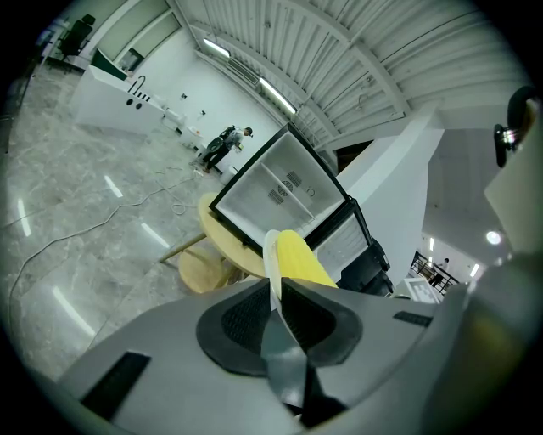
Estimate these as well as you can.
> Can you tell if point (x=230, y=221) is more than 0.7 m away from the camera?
no
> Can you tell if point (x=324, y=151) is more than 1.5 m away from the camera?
yes
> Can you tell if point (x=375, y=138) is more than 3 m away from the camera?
no
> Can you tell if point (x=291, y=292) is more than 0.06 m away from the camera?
yes
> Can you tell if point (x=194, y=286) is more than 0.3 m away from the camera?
yes
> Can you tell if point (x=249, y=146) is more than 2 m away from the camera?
yes
